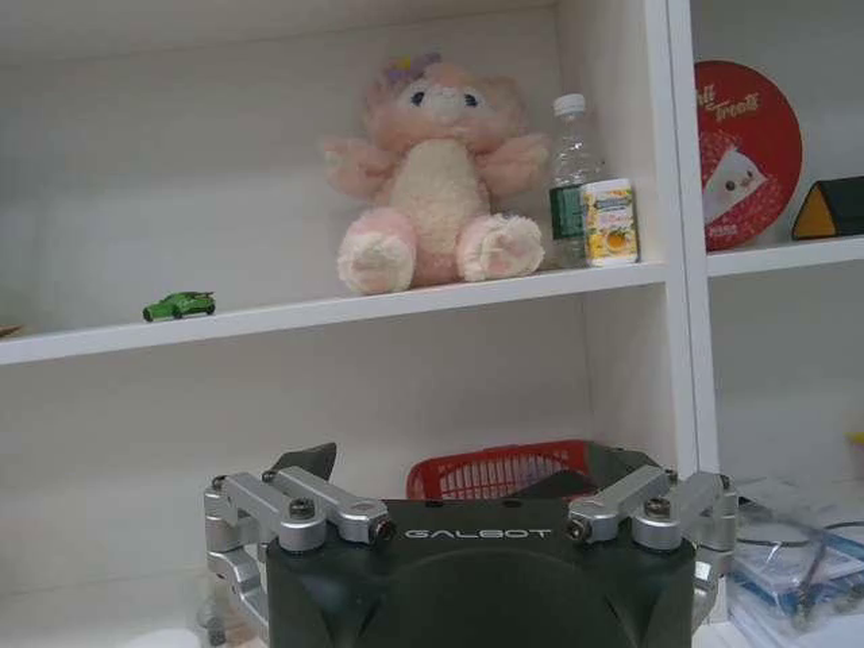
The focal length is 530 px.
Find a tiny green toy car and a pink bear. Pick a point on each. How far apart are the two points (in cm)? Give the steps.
Tiny green toy car: pixel (181, 304), depth ≈ 49.7 cm
Pink bear: pixel (451, 149), depth ≈ 56.2 cm
Difference in the image plane ≈ 30.6 cm
Depth difference = 56.2 - 49.7 = 6.5 cm
Straight-line distance = √(difference in the image plane² + depth difference²) = √(30.6² + 6.5²) = 31.3 cm
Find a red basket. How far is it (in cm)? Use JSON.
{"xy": [490, 473], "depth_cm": 71.0}
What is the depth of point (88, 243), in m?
0.667
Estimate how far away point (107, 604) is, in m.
0.665
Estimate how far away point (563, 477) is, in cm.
68.6
